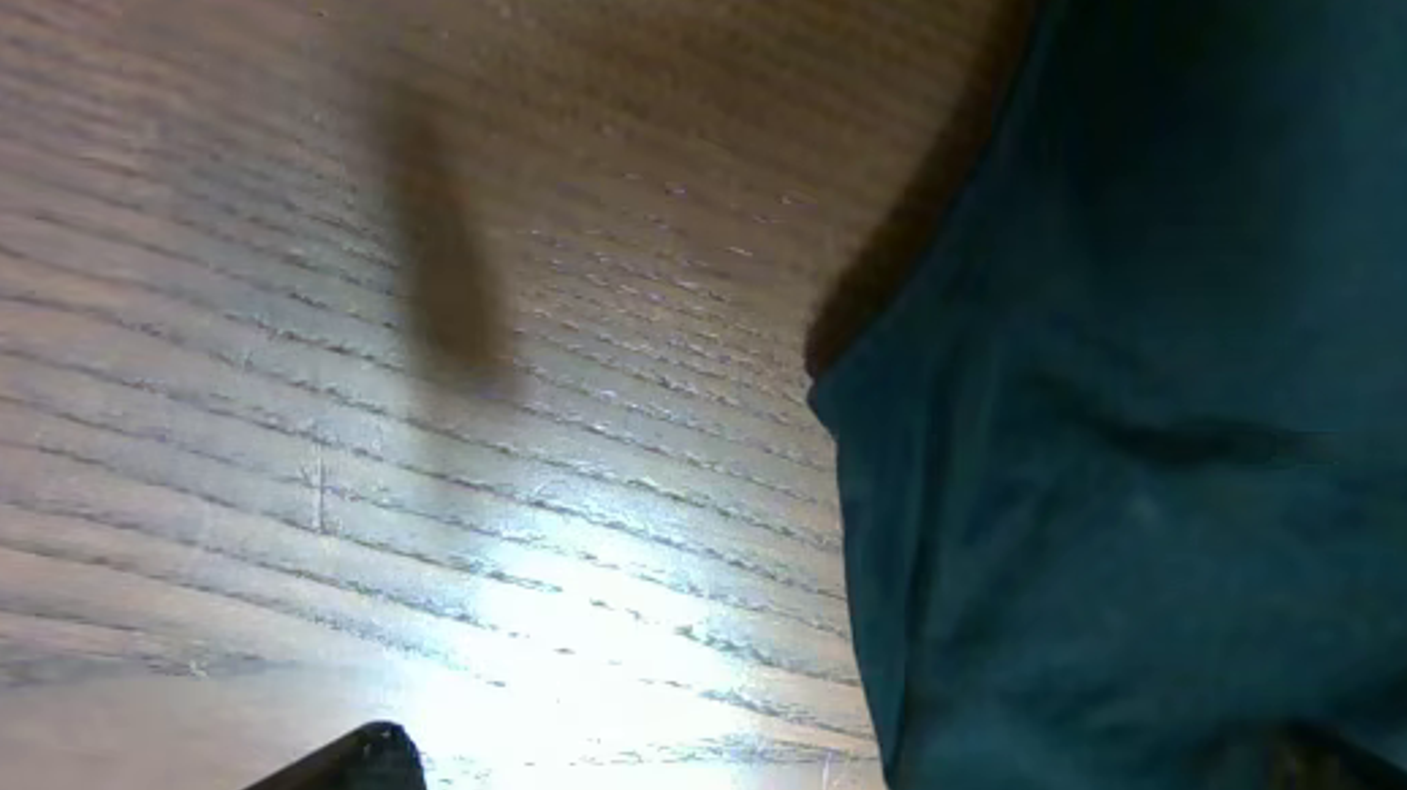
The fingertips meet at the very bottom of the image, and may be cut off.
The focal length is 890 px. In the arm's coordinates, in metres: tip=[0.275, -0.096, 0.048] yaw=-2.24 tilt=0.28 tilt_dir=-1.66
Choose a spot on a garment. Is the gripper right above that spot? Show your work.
Garment: at (1248, 408)
Going straight down, the gripper lands at: (737, 545)
Error right in the image ≈ 0.096 m
Error up in the image ≈ 0.021 m
Image right, in the arm's axes = (cos(yaw), sin(yaw)) = (cos(-2.24), sin(-2.24)) = (-0.620, -0.784)
Image up, in the arm's axes = (-sin(yaw), cos(yaw)) = (0.784, -0.620)
Move = error right × image right + error up × image up = 0.096 × (-0.620, -0.784) + 0.021 × (0.784, -0.620) = (-0.043, -0.088) m
Goal = tip + move = (0.275, -0.096) + (-0.043, -0.088) = (0.232, -0.184) m
Length of the move = √((-0.043)² + (-0.088)²) = 0.098 m
Lined up (within 0.02 m)? 0.098 ≥ 0.02, so no
